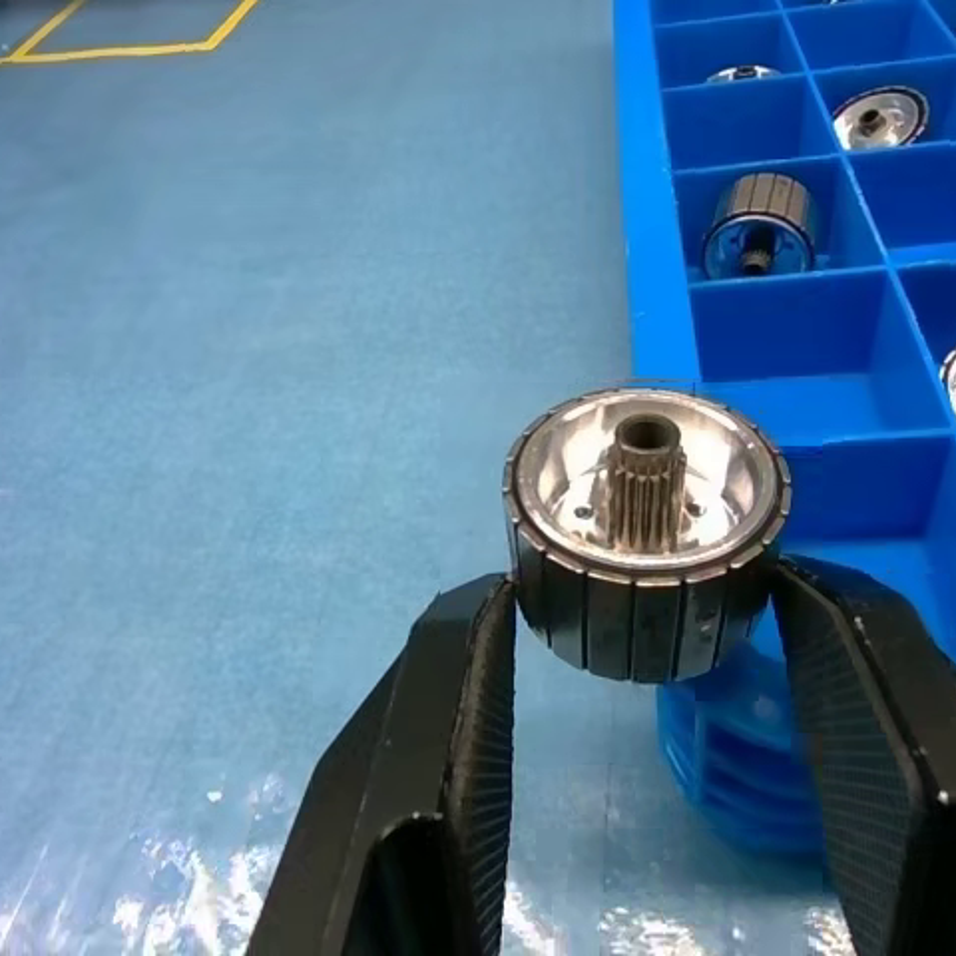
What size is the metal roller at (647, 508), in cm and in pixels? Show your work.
Physical size ≈ 3.9 cm
Edge pixels: (647, 389), (647, 682)
Size in pixels = 682 - 389 = 293 px
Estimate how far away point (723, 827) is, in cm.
14.2
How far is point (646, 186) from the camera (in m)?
0.189
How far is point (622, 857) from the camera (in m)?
0.143
